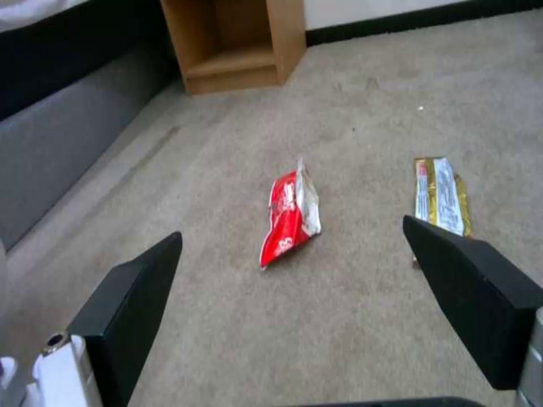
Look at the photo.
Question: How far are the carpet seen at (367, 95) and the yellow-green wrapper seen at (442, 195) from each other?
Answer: 0.368 m

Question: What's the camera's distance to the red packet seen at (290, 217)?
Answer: 0.416 m

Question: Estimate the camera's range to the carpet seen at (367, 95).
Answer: 0.731 m

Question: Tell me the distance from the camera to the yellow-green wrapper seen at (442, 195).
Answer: 0.422 m

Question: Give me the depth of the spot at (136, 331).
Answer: 0.090 m

